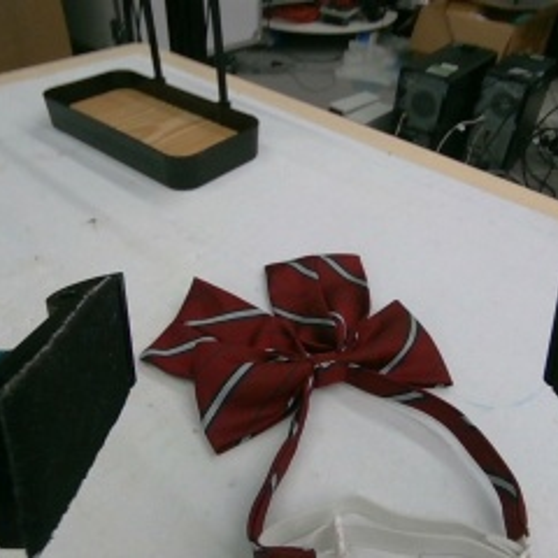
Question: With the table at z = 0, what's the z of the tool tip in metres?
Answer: Around 0.131 meters.

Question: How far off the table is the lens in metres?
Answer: Around 0.209 meters.

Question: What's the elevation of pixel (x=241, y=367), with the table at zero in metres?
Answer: Around 0.018 meters.

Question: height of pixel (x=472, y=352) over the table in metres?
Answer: Around 0.000 meters.

